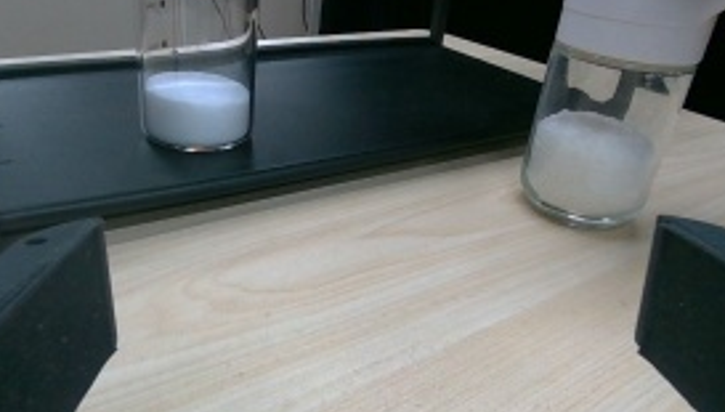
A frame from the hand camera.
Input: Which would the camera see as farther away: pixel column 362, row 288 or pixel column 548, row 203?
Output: The farther one is pixel column 548, row 203.
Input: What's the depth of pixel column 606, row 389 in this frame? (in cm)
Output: Estimated at 18.8 centimetres.
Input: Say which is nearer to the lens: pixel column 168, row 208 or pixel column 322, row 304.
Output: That would be pixel column 322, row 304.
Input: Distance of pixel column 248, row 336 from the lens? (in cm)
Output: About 18.9 centimetres from the camera.
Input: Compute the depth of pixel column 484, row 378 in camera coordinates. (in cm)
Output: Its depth is about 18.5 centimetres.
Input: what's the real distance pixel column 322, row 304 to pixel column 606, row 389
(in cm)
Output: That's roughly 9.7 centimetres.
